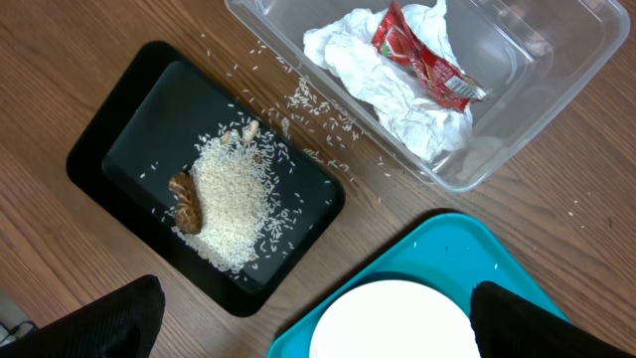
Query: How far apart sideways are the gripper tips and the black tray at [164, 107], and in what direction? Answer in millimeters. Roughly is fine. Reply in plain English.
Result: It's 182 mm left.
Query: What's the hand-relative offset to the red wrapper at [451, 88]? Answer in millimeters. Roughly is fine. Reply in plain English.
Result: 122 mm right, 18 mm up and 237 mm forward to get there.
Query: Quick check: fingertips to the white plate at [392, 318], along the approach axis, how far? Answer in millimeters. Roughly is fine. Reply in plain English.
Result: Around 186 mm forward.
Query: Test item: indicate whether the white plate at [392, 318] is located left or right of the gripper. Reply in plain English.
Result: Right.
Query: Along the gripper's forward direction, how far do the fingertips have left to the black tray at [164, 107]? Answer in millimeters. Roughly is fine. Reply in plain English.
Result: Close to 303 mm.
